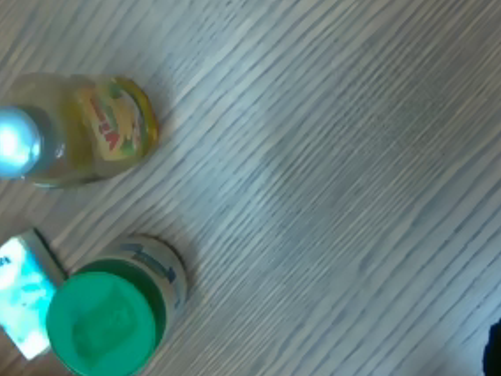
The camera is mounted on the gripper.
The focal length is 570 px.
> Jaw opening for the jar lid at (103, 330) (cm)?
6.5 centimetres.
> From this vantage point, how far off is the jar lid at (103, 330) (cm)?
32.4 centimetres.
